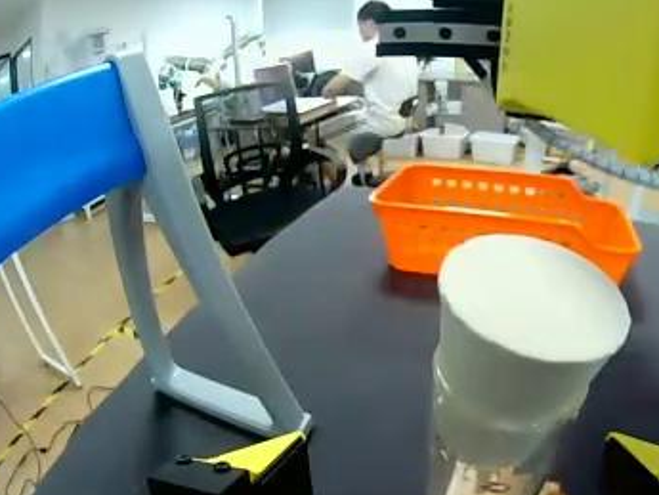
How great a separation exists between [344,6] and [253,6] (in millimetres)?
1659

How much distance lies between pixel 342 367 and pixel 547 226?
0.761 feet

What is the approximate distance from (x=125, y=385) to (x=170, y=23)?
5504 mm

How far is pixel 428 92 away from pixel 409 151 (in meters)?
0.733

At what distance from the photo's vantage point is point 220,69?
2.509m

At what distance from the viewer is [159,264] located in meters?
2.441

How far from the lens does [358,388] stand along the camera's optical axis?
315mm

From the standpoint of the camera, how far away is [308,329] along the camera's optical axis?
0.393m

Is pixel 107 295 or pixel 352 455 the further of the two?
pixel 107 295

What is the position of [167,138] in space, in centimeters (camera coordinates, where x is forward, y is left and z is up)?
(20.8, 9.3, 6.0)

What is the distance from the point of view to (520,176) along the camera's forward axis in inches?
18.51

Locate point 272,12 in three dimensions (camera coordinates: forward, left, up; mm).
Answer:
(5637, 1160, 3660)

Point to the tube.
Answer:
(497, 388)

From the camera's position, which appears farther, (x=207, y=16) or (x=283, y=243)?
(x=207, y=16)

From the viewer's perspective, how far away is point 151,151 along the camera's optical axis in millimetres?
202

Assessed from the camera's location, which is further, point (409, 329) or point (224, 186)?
point (224, 186)

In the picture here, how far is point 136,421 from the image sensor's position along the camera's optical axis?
1.029ft

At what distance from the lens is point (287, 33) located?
5669mm
